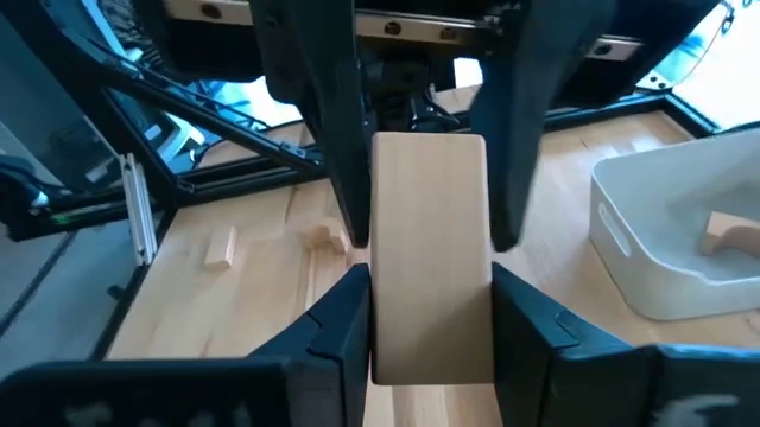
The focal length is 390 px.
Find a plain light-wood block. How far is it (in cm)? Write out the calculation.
Pixel: (431, 242)
Edge pixels: (430, 134), (433, 384)
Span in pixels = √((433 - 430)² + (384 - 134)²) = 250 px
Physical span ≈ 6.1 cm
Distance = focal length × physical span / span in pixels = 390 × 6.1 / 250 = 9.5 cm
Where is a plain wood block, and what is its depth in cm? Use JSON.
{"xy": [220, 254], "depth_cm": 48.5}
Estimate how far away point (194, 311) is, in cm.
44.2
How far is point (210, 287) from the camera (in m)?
0.463
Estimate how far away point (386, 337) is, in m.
0.090
